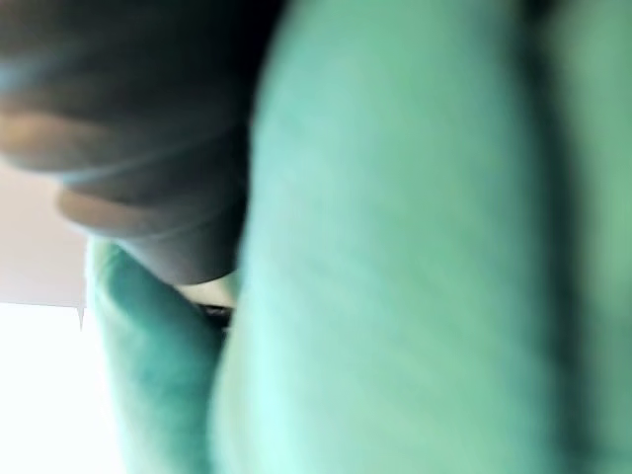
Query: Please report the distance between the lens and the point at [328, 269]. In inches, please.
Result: 2.4 inches
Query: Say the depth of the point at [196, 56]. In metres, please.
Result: 0.064 metres
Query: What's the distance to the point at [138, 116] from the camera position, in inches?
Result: 2.8 inches
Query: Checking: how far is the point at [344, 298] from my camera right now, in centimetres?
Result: 6.2 centimetres
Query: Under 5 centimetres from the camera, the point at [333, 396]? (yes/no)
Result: No
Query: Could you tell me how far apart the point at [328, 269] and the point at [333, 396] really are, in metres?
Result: 0.030 metres
